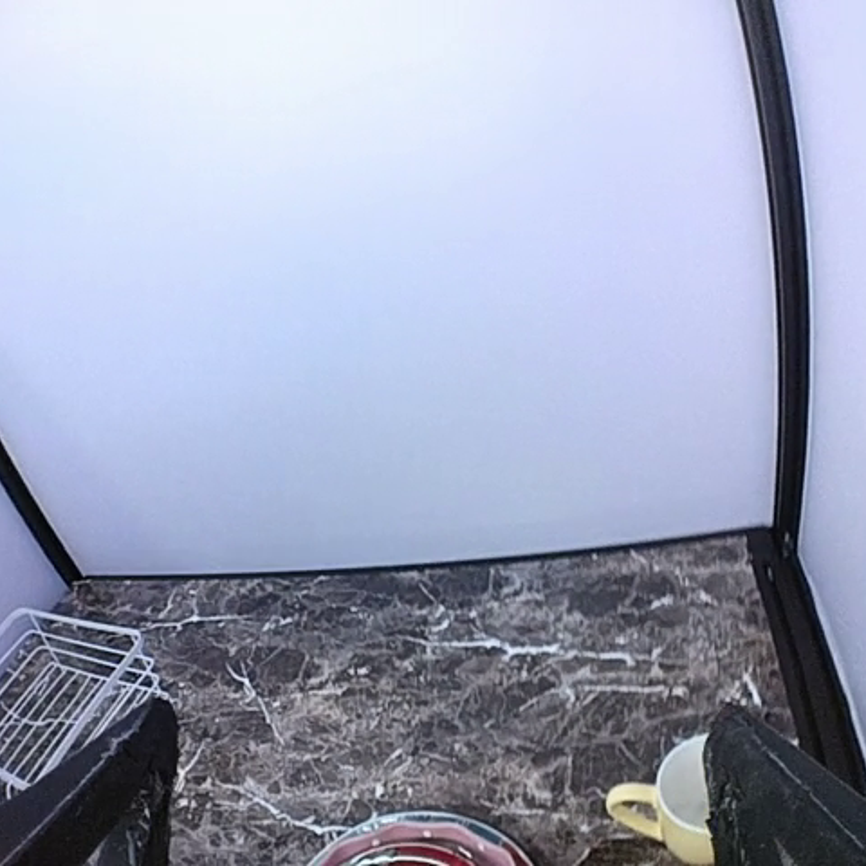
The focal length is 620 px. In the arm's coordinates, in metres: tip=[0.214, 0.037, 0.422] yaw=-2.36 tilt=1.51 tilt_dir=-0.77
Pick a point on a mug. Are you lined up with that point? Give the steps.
Mug: pixel (677, 794)
Going straight down, the gripper lands: below the image
Error right in the image: about 0.082 m
Error up in the image: about 0.141 m
Image right, in the arm's axes = (cos(yaw), sin(yaw)) = (cos(-2.36), sin(-2.36)) = (-0.710, -0.704)
Image up, in the arm's axes = (-sin(yaw), cos(yaw)) = (0.704, -0.710)
Move = error right * image right + error up * image up = 0.082 * (-0.710, -0.704) + 0.141 * (0.704, -0.710) = (0.041, -0.158) m
New position = tip + move = (0.214, 0.037) + (0.041, -0.158) = (0.255, -0.121) m
Distance to move = sqrt(0.041^2 + (-0.158)^2) = 0.163 m
Lined up (within 0.02 m)? 0.163 >= 0.02, so no
